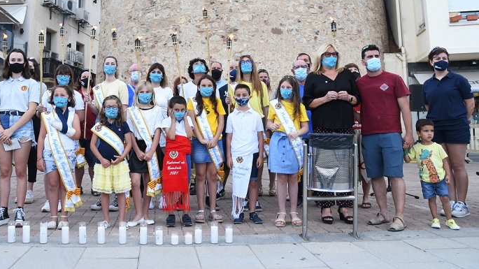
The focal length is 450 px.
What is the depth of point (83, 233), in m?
4.426
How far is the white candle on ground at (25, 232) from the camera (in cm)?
448.0
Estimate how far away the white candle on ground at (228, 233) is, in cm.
442.6
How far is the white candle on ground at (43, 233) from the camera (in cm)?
444.1
